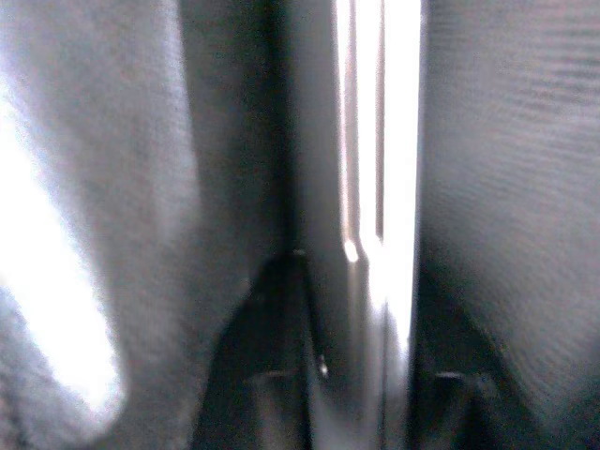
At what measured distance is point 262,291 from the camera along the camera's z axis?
75 mm

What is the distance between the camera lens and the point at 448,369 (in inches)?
2.26

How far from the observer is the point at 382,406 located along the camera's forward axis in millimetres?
64

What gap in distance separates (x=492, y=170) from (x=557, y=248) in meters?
0.017

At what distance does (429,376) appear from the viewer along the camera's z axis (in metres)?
0.058

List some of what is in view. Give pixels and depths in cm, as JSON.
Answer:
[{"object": "laptop", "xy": [379, 187], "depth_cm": 5.8}]

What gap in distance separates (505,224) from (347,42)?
0.043 m

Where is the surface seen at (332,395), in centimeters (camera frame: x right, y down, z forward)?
(0.6, 3.4, 7.2)

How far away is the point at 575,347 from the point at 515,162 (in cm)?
3.4

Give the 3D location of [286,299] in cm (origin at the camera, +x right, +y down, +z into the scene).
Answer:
(-0.3, 1.5, 7.2)

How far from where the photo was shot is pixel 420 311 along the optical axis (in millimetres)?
66

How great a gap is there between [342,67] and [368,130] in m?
0.010

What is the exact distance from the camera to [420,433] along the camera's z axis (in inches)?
2.38

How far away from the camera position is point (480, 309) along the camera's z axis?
0.076 metres

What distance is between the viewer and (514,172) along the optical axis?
2.58 inches
